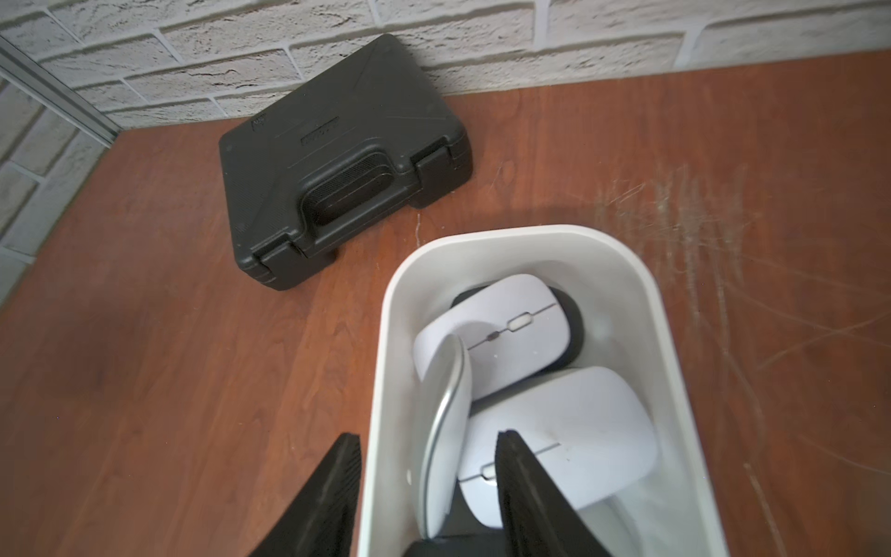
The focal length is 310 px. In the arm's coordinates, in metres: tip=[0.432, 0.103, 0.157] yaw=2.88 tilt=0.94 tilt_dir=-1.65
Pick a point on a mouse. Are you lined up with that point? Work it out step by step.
Mouse: at (508, 323)
Spot straight below the gripper: (472, 444)
Gap right in the image ≈ 0.027 m
Gap up in the image ≈ 0.063 m
Image right, in the arm's axes = (cos(yaw), sin(yaw)) = (cos(2.88), sin(2.88)) = (-0.966, 0.259)
Image up, in the arm's axes = (-sin(yaw), cos(yaw)) = (-0.259, -0.966)
Move = gap right · image right + gap up · image up = 0.027 · (-0.966, 0.259) + 0.063 · (-0.259, -0.966) = (-0.042, -0.054) m
New position = tip + move = (0.432, 0.103) + (-0.042, -0.054) = (0.390, 0.049) m
Distance to move = √((-0.042)² + (-0.054)²) = 0.068 m
Lined up (within 0.02 m)? 0.068 ≥ 0.02, so no
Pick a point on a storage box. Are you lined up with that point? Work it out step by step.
Storage box: at (583, 262)
Spot straight below the gripper: (472, 444)
Gap right in the image ≈ 0.080 m
Gap up in the image ≈ 0.104 m
Image right, in the arm's axes = (cos(yaw), sin(yaw)) = (cos(2.88), sin(2.88)) = (-0.966, 0.259)
Image up, in the arm's axes = (-sin(yaw), cos(yaw)) = (-0.259, -0.966)
Move = gap right · image right + gap up · image up = 0.080 · (-0.966, 0.259) + 0.104 · (-0.259, -0.966) = (-0.104, -0.080) m
New position = tip + move = (0.432, 0.103) + (-0.104, -0.080) = (0.328, 0.023) m
Distance to move = √((-0.104)² + (-0.080)²) = 0.131 m
Lined up (within 0.02 m)? 0.131 ≥ 0.02, so no
